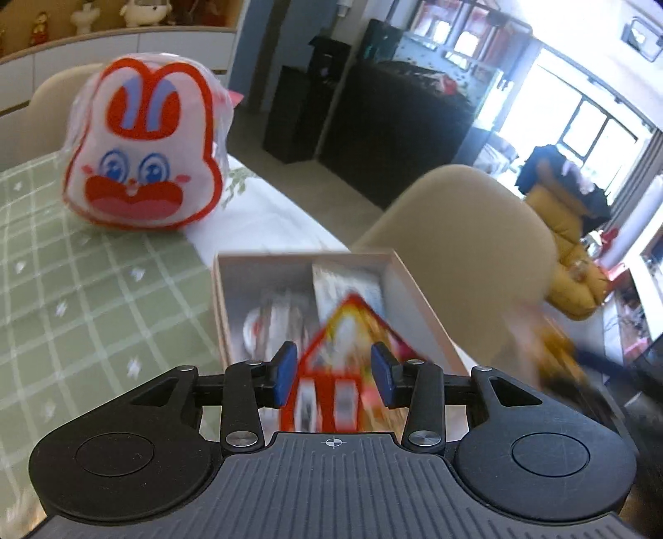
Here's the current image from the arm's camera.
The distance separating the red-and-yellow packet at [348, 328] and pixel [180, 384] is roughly 182 millimeters.
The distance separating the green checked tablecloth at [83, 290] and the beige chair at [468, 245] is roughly 649 millimeters.
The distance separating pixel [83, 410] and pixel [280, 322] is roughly 206 millimeters.
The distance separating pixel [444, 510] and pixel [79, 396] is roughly 279 millimeters.
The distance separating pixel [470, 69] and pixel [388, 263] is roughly 1864 millimeters.
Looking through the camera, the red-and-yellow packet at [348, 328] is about 252 millimeters away.
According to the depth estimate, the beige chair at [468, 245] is 595 millimeters from the camera.
